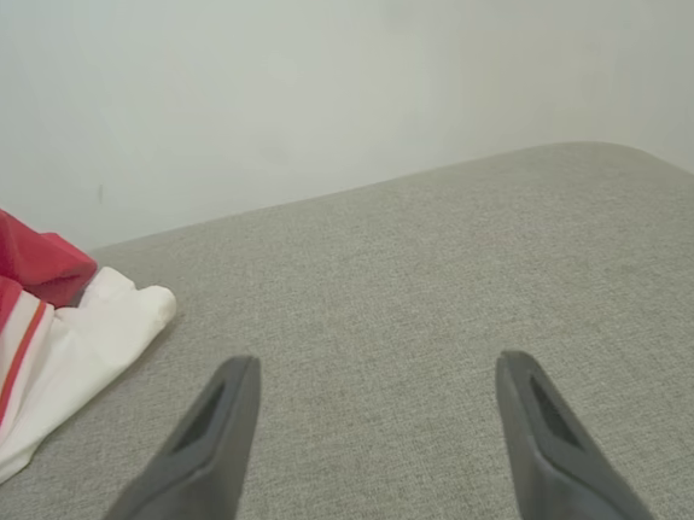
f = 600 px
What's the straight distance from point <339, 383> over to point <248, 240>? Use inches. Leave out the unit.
7.4
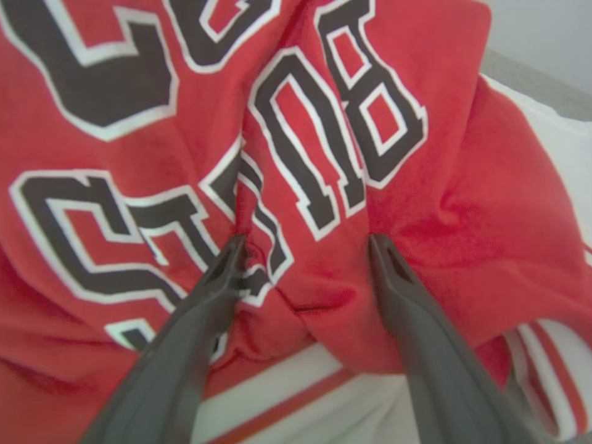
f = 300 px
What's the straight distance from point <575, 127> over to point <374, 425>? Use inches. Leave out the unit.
8.2
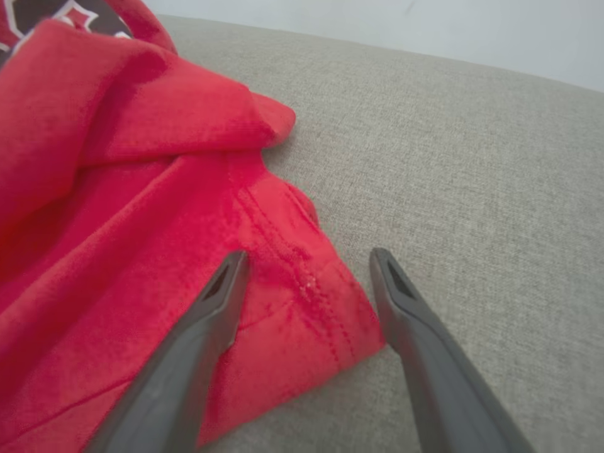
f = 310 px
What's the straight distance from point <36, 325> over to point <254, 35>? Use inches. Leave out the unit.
11.1
